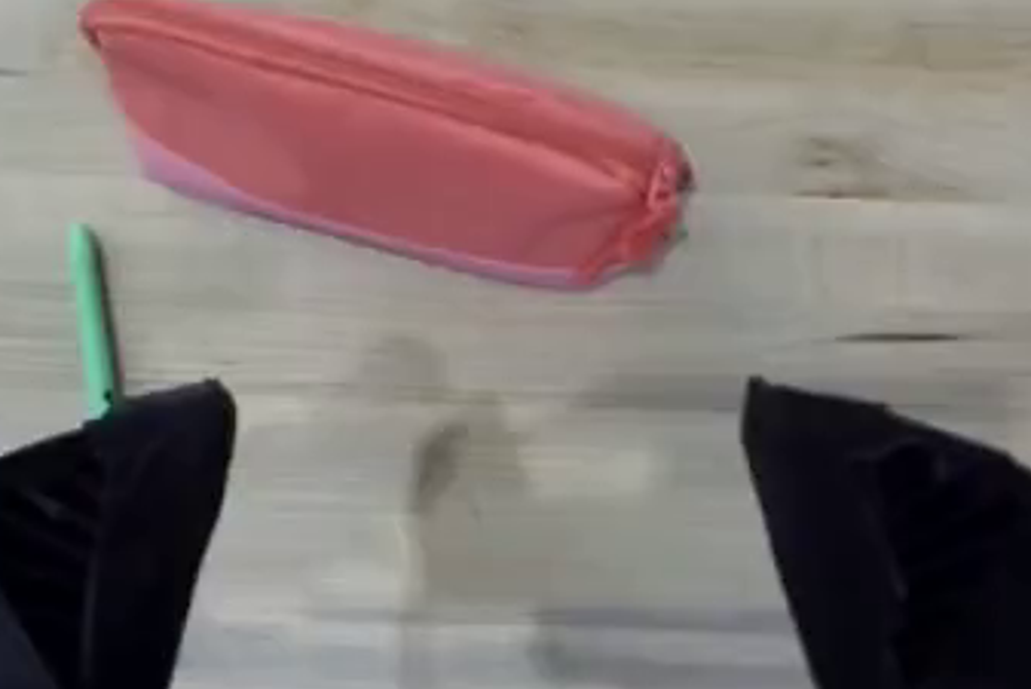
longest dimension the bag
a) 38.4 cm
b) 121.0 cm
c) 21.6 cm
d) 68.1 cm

c

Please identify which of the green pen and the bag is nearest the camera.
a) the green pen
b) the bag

b

